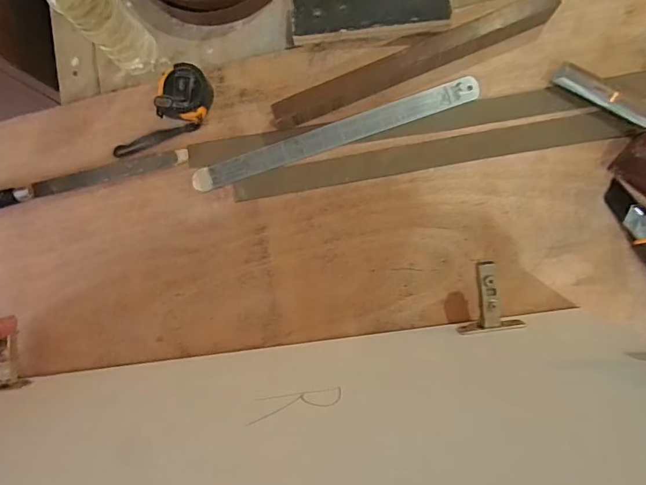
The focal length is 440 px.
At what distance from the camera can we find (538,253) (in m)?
0.495

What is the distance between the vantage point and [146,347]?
0.501m

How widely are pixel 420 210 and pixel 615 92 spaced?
23.3 centimetres

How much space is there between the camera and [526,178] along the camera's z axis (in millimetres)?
501

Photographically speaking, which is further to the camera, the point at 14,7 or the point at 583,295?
the point at 14,7

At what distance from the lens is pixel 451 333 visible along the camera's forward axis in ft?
1.510

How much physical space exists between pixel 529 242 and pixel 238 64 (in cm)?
38.9

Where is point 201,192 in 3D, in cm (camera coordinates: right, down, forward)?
(-14.4, -5.9, 51.1)

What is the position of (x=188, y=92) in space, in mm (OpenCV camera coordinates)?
(-156, -172, 493)

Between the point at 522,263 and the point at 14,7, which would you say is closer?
the point at 522,263

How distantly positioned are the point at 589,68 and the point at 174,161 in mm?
470

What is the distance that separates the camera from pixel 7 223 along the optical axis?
520mm

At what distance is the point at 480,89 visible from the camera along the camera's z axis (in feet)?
1.657

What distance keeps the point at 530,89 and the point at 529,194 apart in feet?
0.376

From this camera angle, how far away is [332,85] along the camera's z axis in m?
0.488

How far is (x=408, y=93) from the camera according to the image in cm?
50.9

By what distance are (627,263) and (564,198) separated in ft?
0.296

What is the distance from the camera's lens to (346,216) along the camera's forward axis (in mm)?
504

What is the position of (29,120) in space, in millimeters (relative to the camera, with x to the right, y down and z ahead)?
(-376, -156, 531)

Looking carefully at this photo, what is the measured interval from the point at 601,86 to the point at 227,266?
0.447 m
